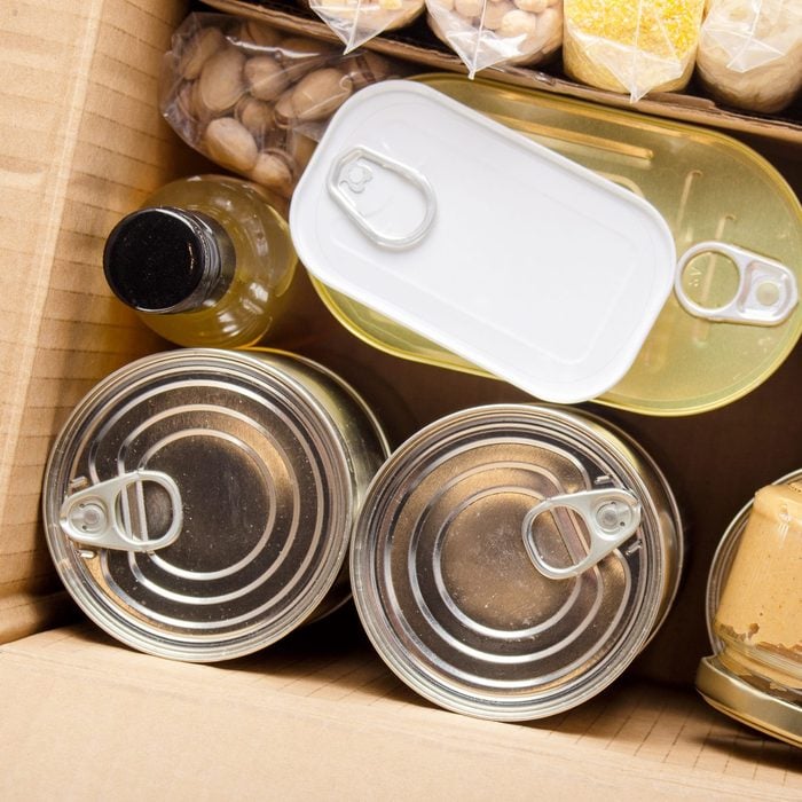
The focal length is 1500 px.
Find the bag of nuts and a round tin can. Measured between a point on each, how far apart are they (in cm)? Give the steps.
Bag of nuts: pixel (258, 94), depth ≈ 42.1 cm
Round tin can: pixel (211, 500), depth ≈ 39.8 cm
Offset across the image ≈ 11.2 cm
Depth offset = 42.1 - 39.8 = 2.3 cm
Distance = sqrt(offset across the image^2 + depth offset^2) = sqrt(11.2^2 + 2.3^2) = 11.4 cm
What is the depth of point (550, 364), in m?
0.396
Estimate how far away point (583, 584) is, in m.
0.386
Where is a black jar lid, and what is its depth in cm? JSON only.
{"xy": [167, 260], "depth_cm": 36.6}
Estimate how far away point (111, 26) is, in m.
0.404
